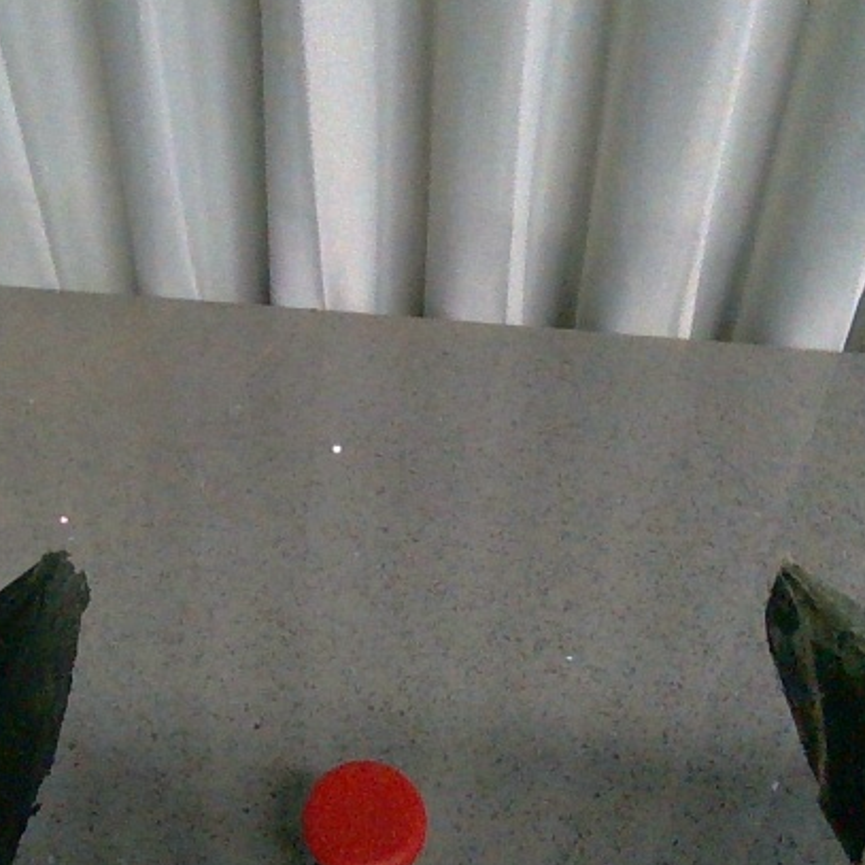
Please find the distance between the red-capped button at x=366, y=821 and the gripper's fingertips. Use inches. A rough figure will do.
7 inches
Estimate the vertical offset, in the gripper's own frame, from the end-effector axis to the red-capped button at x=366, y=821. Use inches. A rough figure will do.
down by 7 inches
